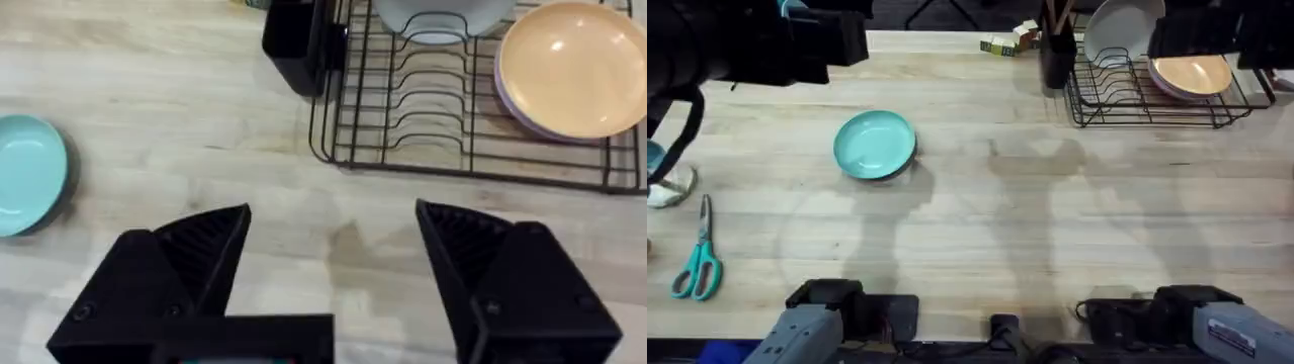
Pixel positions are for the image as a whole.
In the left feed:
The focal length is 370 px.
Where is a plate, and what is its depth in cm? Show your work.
Location: (29, 174)
Opposite edges: (34, 118), (34, 223)
Size in pixels = 223 − 118 = 105 px
True size ≈ 15.3 cm
Distance = focal length × true size ÷ size in pixels = 370 × 15.3 ÷ 105 = 53.9 cm
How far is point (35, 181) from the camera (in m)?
0.529
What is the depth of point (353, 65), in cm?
52.3
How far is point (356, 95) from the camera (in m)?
0.511
